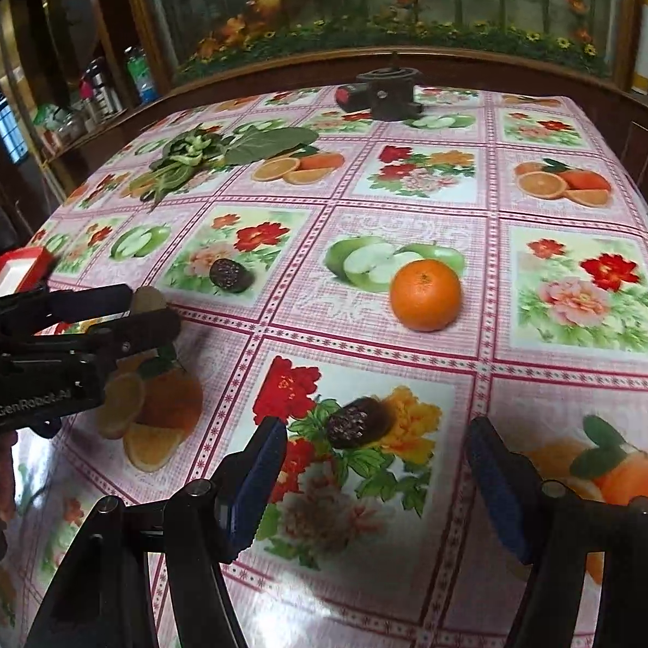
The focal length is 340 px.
the dark date len: 3.0cm
the orange distance from viewpoint: 15.1cm
